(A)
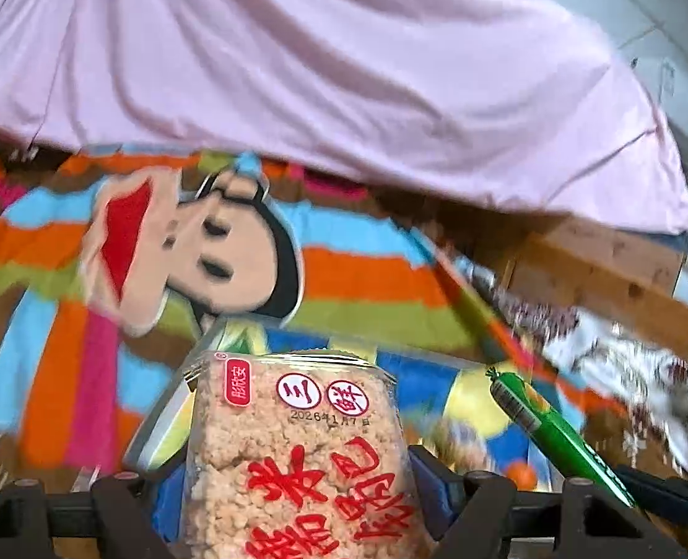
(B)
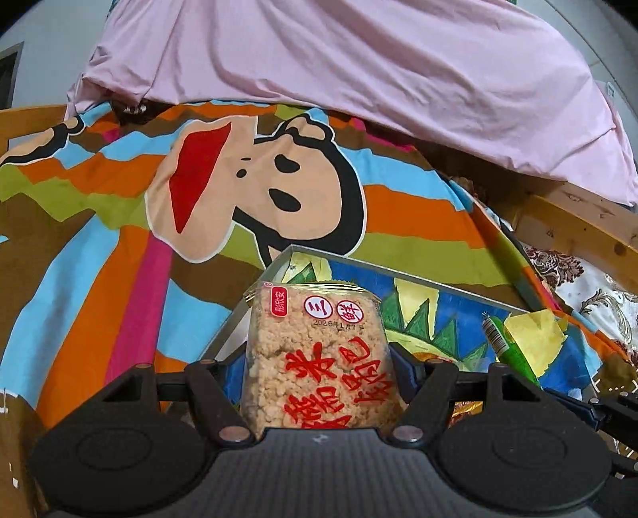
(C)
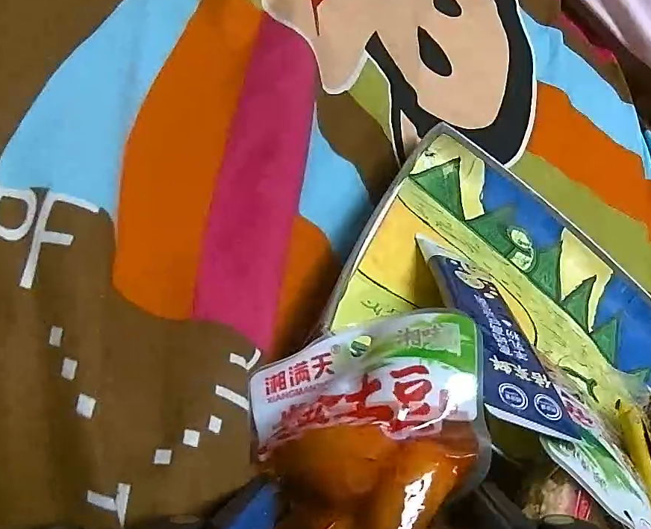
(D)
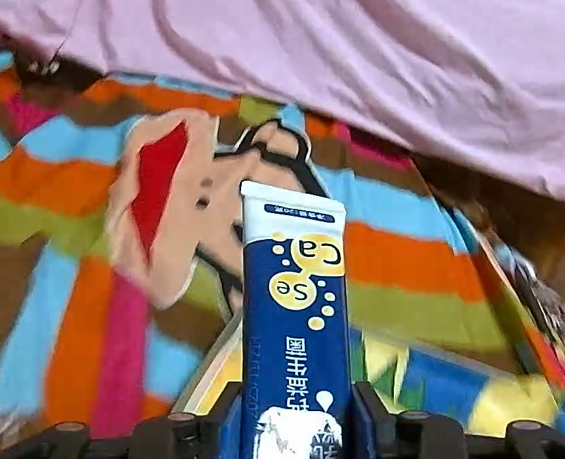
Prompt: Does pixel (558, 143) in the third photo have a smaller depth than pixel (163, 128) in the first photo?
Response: yes

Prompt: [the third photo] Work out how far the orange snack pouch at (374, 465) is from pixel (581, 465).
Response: about 3.2 inches

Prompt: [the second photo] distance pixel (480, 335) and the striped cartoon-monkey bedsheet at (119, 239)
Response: about 15.1 inches

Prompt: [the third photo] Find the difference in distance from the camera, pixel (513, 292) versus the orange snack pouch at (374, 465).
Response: about 7.7 inches

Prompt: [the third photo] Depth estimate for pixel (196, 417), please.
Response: about 5.3 inches

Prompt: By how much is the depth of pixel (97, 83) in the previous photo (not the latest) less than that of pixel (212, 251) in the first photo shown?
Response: 15.7 inches

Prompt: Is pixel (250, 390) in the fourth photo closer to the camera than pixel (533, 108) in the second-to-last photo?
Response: yes

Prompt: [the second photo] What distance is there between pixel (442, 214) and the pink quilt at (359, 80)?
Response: about 12.9 inches

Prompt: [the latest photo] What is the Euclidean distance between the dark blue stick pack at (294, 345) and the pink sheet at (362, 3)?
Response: about 29.7 inches

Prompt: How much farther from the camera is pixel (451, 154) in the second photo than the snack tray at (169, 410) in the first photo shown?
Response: 9.9 inches

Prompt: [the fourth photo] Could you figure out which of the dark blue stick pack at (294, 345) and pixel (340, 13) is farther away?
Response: pixel (340, 13)

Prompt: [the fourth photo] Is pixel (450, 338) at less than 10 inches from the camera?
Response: no

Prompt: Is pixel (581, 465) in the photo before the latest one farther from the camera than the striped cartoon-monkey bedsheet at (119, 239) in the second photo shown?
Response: no

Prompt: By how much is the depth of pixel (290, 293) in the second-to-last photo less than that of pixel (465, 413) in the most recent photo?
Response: 10.6 inches

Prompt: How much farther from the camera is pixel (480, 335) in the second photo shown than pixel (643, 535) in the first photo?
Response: 9.0 inches

